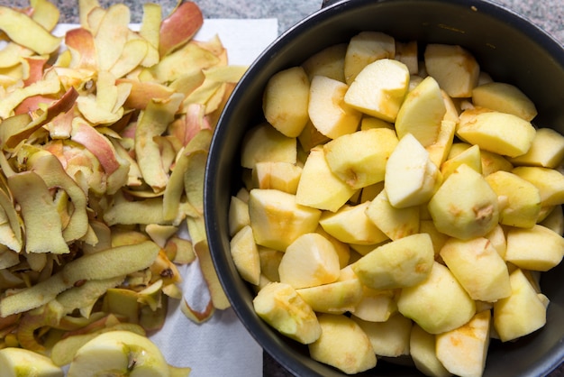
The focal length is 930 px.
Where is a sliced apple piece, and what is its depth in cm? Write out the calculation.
Position in the image: (437, 302)
Edges: (398, 298), (475, 306)
Size in the image = √((475 − 398)² + (306 − 298)²) = 77 px
Real size ≈ 4.6 cm
Distance from the camera = focal length × real size ÷ size in the image = 930 × 4.6 ÷ 77 = 55.6 cm
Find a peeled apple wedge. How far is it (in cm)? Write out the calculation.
Position in the image: (396, 263)
Edges: (359, 277), (433, 250)
Size in the image = √((433 − 359)² + (277 − 250)²) = 79 px
Real size ≈ 4.7 cm
Distance from the camera = focal length × real size ÷ size in the image = 930 × 4.7 ÷ 79 = 55.3 cm
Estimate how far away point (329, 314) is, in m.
0.58
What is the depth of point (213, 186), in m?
0.57
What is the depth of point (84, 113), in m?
0.68
